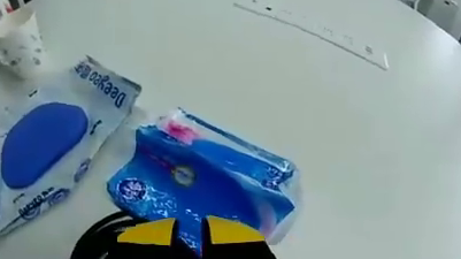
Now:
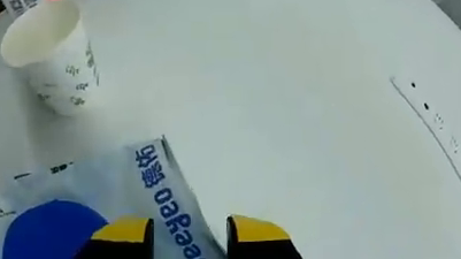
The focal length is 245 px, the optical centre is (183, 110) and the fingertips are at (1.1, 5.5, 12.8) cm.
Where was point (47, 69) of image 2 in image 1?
[21, 35]
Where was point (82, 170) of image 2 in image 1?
[46, 89]
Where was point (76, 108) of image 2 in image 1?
[35, 69]
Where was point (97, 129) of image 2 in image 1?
[50, 74]
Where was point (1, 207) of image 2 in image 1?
out of view
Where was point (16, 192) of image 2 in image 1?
[6, 119]
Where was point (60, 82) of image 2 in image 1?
[27, 45]
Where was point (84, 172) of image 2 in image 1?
[48, 89]
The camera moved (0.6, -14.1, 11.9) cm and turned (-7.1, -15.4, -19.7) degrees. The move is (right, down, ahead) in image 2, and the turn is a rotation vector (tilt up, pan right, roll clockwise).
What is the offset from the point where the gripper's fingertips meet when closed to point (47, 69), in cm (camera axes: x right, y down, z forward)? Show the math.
Same point in image 1: (21, 35)
Lens distortion: too large to triangulate
Depth by eye ≈ 13.6 cm
Right of the camera ≈ -8.6 cm
Down from the camera ≈ -2.6 cm
From the fingertips = (right, down, depth) - fingertips = (-8.6, -2.6, 13.6) - (1.1, 5.5, 12.8) = (-9.7, -8.1, 0.8) cm
Is that point where the fingertips would close? no
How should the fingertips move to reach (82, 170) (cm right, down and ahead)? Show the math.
Same point in image 1: (46, 89)
Lens distortion: too large to triangulate
Depth by eye ≈ 16.0 cm
Right of the camera ≈ -7.2 cm
Down from the camera ≈ 4.3 cm
From the fingertips = (right, down, depth) - fingertips = (-7.2, 4.3, 16.0) - (1.1, 5.5, 12.8) = (-8.3, -1.2, 3.2) cm
Is that point where the fingertips would close? no
